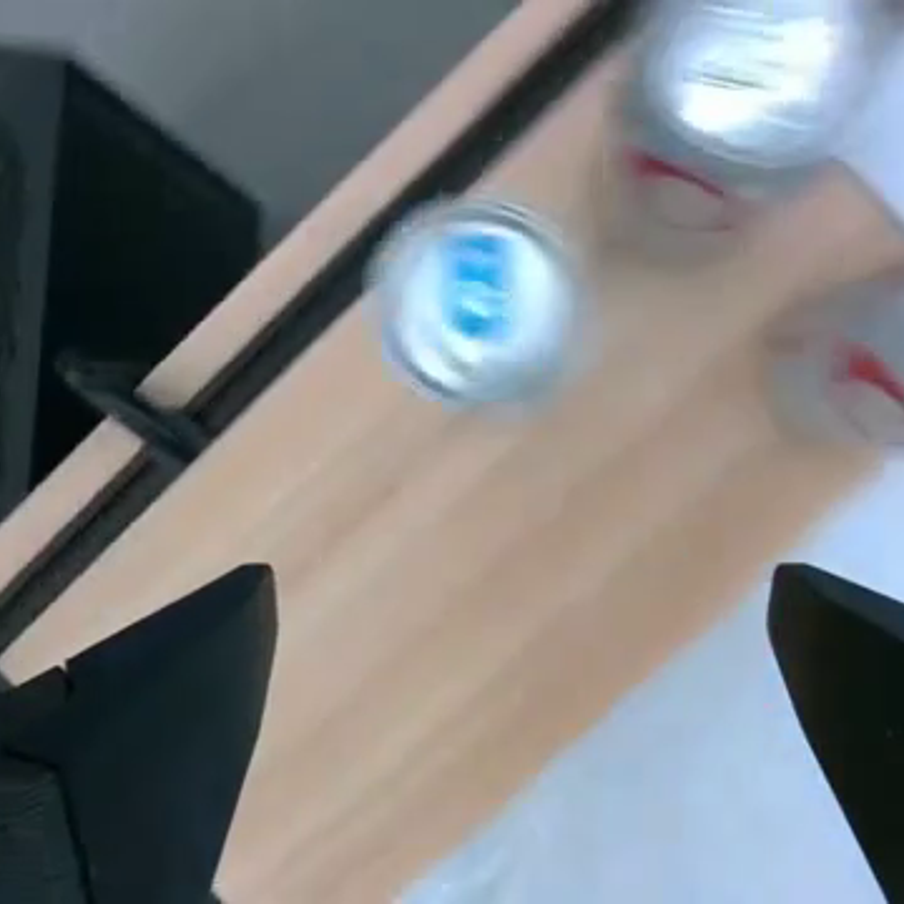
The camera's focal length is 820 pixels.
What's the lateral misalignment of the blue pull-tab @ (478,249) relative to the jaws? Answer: 4 mm to the left
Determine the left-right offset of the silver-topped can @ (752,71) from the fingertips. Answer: 64 mm to the right
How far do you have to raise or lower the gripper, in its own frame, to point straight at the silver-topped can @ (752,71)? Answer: 77 mm up
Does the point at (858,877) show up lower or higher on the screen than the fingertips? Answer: lower
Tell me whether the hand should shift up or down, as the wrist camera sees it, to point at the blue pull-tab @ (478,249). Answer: up
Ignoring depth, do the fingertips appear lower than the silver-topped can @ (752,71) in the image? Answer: yes
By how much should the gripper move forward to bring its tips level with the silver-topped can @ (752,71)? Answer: 124 mm
